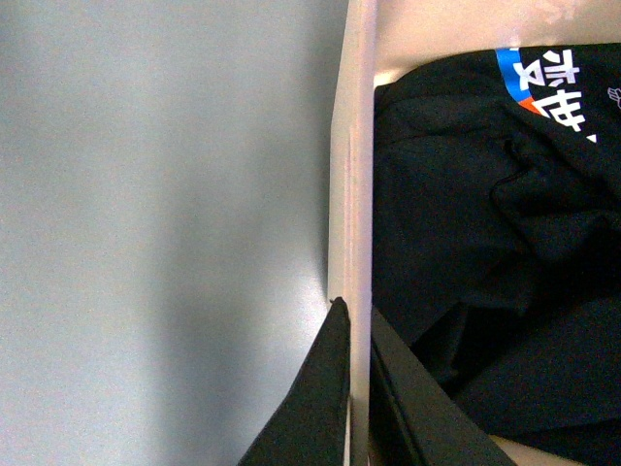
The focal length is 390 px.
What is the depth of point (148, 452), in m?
0.308
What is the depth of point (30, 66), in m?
0.278
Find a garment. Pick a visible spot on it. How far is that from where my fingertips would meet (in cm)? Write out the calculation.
Where the fingertips would meet: pixel (348, 309), depth ≈ 10.2 cm
Garment: pixel (497, 204), depth ≈ 23.6 cm
Ahead = object depth - fingertip depth = 23.6 - 10.2 = 13.4 cm
Right of the fingertips ≈ 10.5 cm
Down from the fingertips ≈ -4.0 cm
Distance = √(ahead² + right² + down²) = √(13.4² + 10.5² + (-4.0)²) = 17.5 cm
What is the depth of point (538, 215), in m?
0.232
